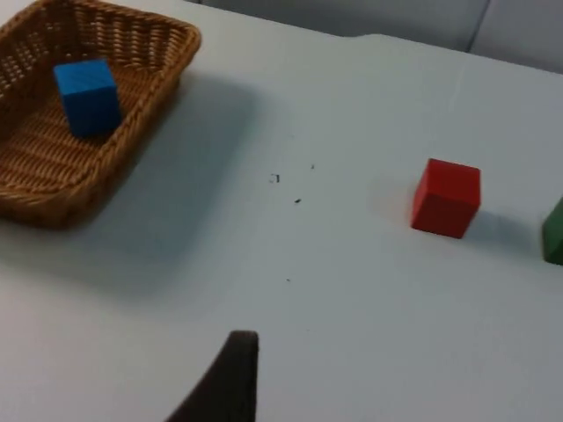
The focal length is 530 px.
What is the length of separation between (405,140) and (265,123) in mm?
159

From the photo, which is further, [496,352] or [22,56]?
[22,56]

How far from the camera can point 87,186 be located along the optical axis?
1.415 feet

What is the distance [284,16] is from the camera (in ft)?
2.628

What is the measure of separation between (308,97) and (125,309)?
1.127 feet

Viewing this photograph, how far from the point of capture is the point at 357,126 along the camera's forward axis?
0.613 m

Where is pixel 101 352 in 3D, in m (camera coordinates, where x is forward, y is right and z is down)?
(0.406, -0.135, 0.095)

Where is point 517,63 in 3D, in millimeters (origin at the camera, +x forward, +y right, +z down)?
(758, 332, -228)

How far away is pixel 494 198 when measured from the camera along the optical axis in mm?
555

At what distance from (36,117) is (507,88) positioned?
560 millimetres

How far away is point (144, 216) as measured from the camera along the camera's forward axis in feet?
1.631

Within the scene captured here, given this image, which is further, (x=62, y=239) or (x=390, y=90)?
(x=390, y=90)

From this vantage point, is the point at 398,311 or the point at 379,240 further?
the point at 379,240

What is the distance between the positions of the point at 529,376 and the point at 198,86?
1.503 ft

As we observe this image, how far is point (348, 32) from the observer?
79.3 centimetres

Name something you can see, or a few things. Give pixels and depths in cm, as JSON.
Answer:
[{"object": "red cube", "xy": [446, 196], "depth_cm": 47.7}, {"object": "green block", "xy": [555, 231], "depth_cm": 50.6}]

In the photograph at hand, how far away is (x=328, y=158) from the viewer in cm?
57.3

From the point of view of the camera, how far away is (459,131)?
62.3cm
